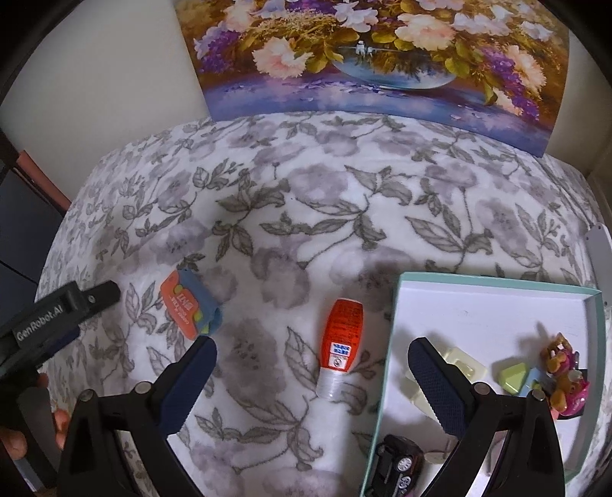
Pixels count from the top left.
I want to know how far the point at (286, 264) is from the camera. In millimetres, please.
Roughly 208 millimetres.

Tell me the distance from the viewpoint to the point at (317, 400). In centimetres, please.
Approximately 16.1 centimetres.

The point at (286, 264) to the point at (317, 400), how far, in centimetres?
Looks like 11.8 centimetres.

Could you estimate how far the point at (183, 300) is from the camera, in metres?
The camera is 0.187 metres from the point at (183, 300).

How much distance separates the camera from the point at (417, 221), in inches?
The point at (417, 221) sits about 8.1 inches away.

